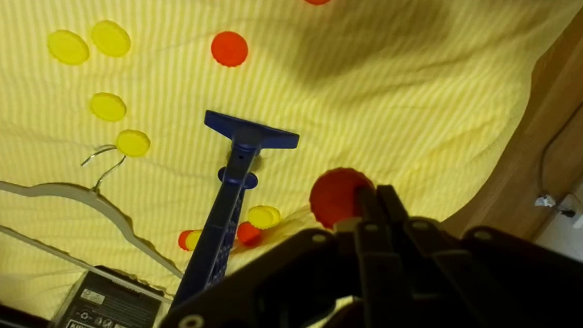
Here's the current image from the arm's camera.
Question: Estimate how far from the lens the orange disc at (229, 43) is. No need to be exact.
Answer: 33 cm.

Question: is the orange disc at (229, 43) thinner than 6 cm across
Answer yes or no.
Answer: yes

